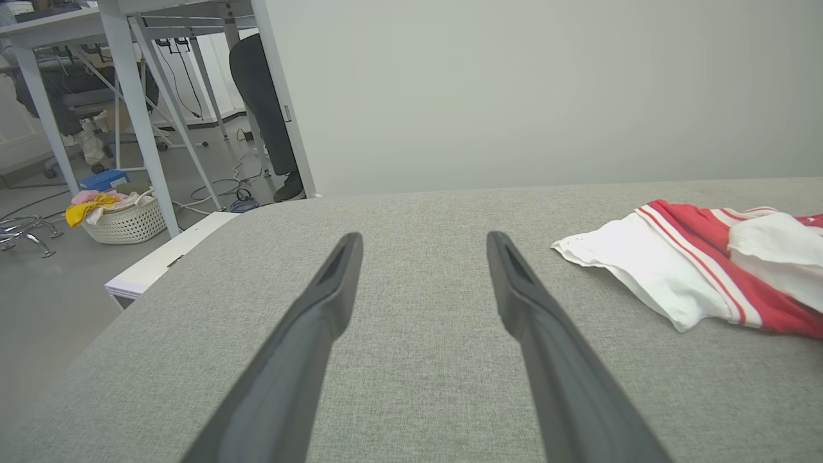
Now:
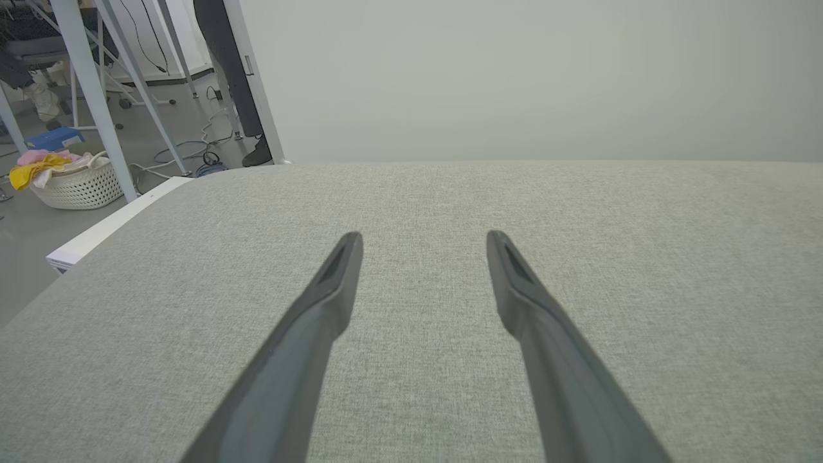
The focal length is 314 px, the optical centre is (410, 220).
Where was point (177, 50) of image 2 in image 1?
[210, 97]
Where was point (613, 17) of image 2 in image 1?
[605, 58]
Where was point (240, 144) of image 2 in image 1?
[268, 181]
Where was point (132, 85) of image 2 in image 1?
[170, 129]
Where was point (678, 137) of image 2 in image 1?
[677, 159]
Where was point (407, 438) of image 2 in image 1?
[443, 400]
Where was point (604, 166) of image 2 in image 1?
[603, 189]
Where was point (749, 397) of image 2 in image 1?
[719, 368]
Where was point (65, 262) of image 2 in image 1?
[123, 289]
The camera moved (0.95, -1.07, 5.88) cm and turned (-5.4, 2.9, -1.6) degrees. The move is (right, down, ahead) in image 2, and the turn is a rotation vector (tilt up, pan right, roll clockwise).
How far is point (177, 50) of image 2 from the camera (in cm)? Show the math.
Same point in image 1: (210, 97)
Lens distortion: small
Without the rotation = (210, 97) rotated by (5.4, -2.9, 1.6) degrees = (181, 50)
Parallax in x = 181 − 177 = 4 px, too small to triangulate
Estimated depth ≈ 201.7 cm
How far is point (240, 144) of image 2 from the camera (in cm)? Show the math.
Same point in image 1: (268, 181)
Lens distortion: small
Without the rotation = (268, 181) rotated by (5.4, -2.9, 1.6) degrees = (247, 145)
Parallax in x = 247 − 240 = 7 px, too small to triangulate
Estimated depth ≈ 143.7 cm
